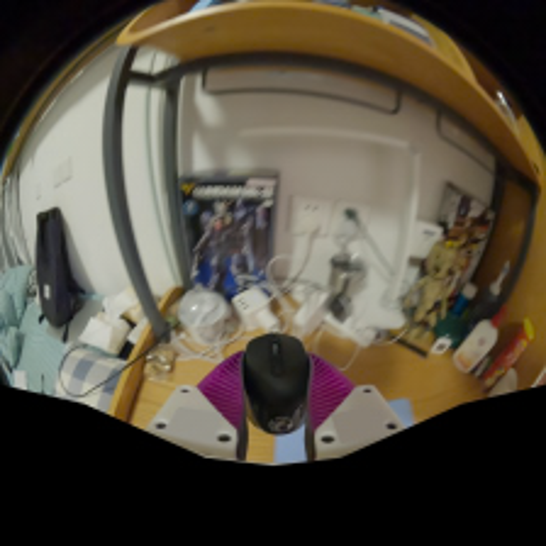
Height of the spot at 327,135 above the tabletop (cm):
39.3
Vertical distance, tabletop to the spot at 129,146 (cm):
40.0
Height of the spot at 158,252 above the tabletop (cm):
9.9
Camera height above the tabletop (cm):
38.2
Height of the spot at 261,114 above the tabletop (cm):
43.0
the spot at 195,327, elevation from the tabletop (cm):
6.8
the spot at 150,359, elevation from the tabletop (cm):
1.9
